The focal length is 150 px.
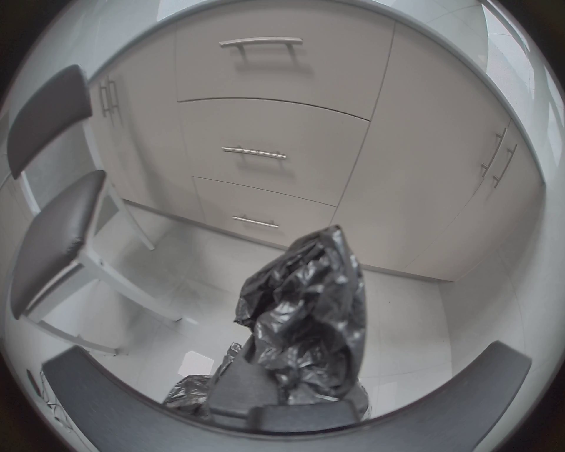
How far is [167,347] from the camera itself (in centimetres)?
34.5

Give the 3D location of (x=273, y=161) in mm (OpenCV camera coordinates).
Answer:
(-21, -158, 353)

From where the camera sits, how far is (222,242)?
0.680m

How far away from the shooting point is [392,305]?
53.5 cm

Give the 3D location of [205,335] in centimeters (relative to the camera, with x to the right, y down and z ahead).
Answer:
(-25.6, 36.3, 40.6)

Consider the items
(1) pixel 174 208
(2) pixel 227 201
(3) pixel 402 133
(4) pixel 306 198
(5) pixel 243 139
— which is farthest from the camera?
(1) pixel 174 208

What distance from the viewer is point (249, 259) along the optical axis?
636 millimetres

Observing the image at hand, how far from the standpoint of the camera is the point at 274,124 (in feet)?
0.947

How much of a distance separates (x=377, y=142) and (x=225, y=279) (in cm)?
64.2

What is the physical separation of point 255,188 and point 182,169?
26.1 centimetres

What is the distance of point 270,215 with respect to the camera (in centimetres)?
48.3

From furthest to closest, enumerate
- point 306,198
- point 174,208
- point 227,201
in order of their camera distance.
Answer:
point 174,208, point 227,201, point 306,198

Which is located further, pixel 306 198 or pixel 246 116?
pixel 306 198

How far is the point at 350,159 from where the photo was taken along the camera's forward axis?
1.000 feet

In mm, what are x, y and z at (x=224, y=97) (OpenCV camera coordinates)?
(-125, -280, 257)

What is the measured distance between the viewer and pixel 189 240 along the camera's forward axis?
66.2cm

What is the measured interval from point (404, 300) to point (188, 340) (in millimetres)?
904

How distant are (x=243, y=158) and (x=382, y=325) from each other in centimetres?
76.7

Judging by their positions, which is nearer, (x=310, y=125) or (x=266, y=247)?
(x=310, y=125)

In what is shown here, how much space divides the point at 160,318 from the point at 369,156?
805 millimetres

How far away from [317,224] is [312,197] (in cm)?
9.9

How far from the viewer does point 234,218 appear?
496 millimetres

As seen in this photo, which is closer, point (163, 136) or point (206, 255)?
point (163, 136)
